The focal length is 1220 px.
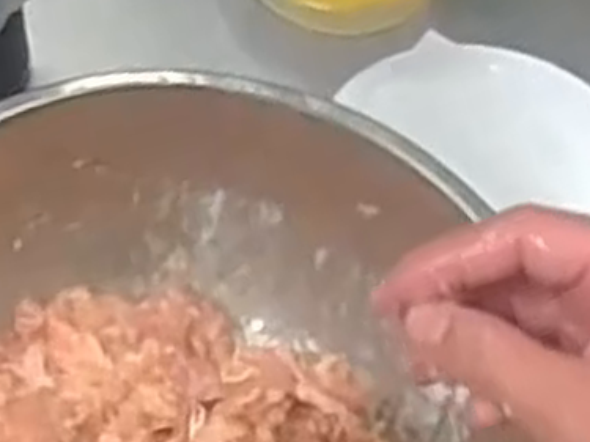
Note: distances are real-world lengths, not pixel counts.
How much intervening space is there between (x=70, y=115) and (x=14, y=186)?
44mm

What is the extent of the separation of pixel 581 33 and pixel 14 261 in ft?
1.234

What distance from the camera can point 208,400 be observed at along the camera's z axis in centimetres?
58.8

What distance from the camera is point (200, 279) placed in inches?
24.79

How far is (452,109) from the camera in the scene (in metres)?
0.709

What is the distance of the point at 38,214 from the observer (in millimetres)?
593

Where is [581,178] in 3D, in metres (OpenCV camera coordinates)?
(0.158, -0.024, 0.697)

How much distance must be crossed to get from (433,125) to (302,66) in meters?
0.102

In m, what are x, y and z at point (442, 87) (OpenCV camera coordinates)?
(0.085, -0.077, 0.712)

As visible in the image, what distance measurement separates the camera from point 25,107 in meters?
0.562

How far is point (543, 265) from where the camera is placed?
0.374 m

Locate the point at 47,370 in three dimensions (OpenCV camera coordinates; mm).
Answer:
(-116, 70, 569)

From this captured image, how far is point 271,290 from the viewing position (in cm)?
63.0

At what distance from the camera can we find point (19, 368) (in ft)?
1.862

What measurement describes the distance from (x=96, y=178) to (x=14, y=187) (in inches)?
1.60

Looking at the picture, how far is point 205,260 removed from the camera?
0.625 meters
